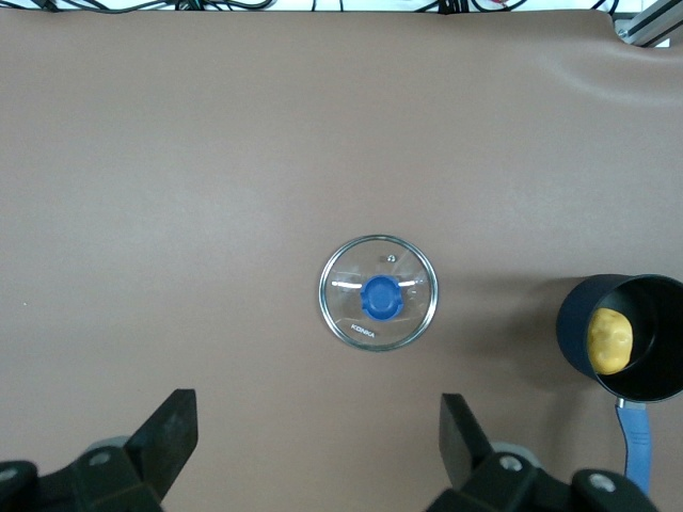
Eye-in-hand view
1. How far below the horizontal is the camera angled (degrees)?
89
